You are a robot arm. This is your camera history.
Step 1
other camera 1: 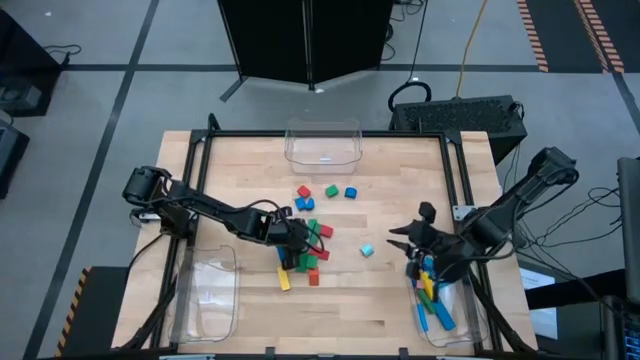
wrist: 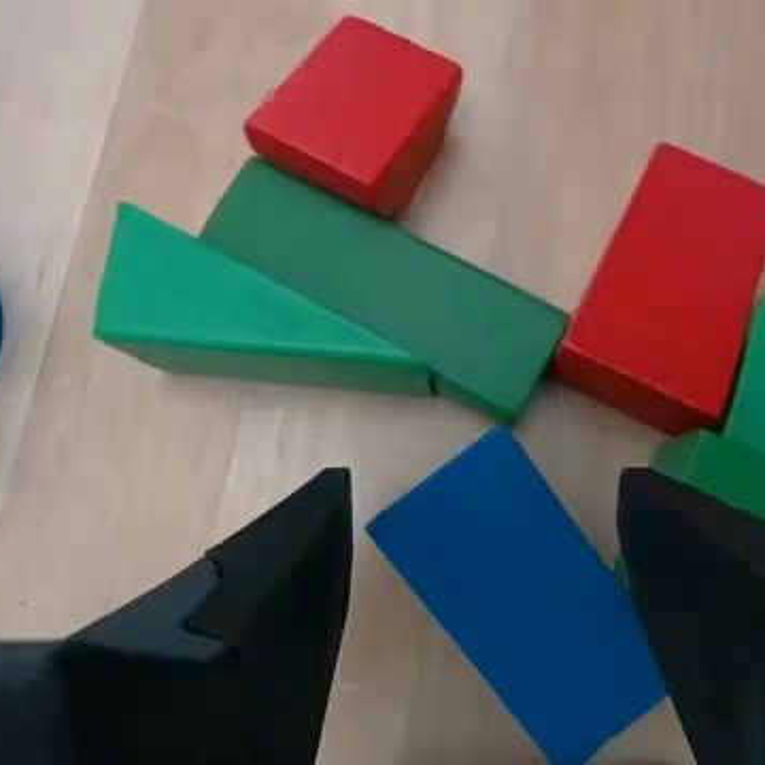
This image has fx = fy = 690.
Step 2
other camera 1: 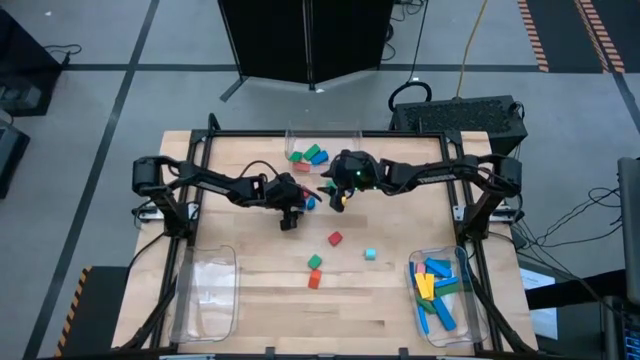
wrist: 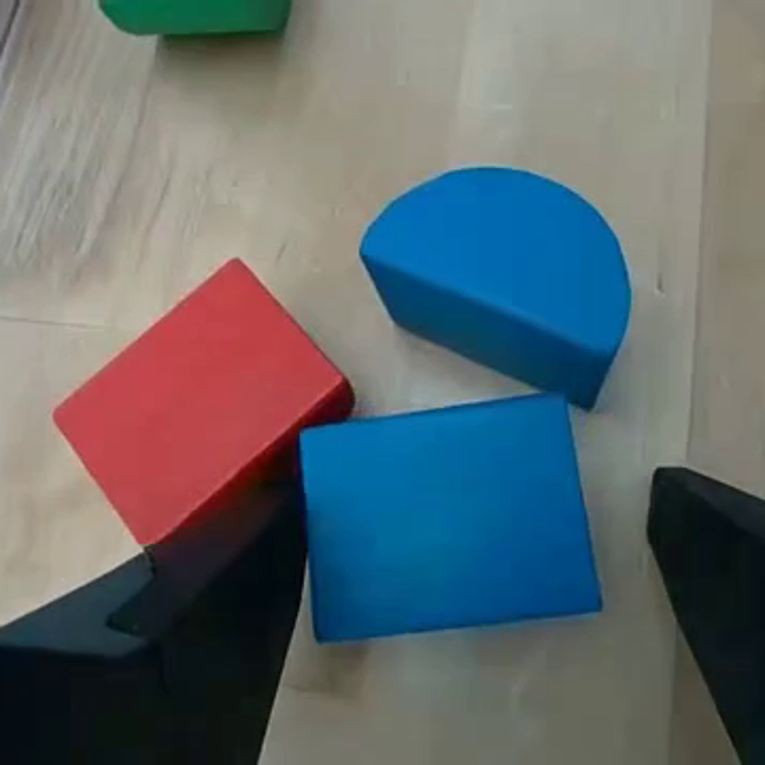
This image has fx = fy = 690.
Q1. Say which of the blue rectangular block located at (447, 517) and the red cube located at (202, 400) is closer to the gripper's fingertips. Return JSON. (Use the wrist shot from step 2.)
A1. {"result": "blue rectangular block"}

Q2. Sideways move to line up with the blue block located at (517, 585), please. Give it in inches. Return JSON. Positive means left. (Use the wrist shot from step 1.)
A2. {"left_in": -0.3}

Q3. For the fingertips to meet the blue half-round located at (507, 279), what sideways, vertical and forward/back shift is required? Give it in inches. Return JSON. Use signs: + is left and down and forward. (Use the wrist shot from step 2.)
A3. {"left_in": -0.1, "down_in": -1.5, "forward_in": -0.3}

